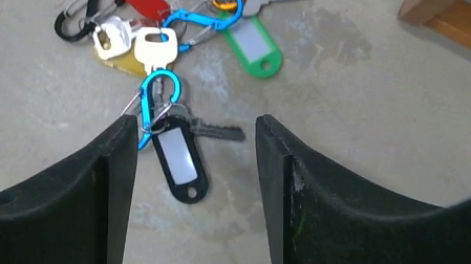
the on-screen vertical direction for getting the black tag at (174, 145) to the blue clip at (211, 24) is up
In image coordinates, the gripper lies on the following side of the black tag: right.
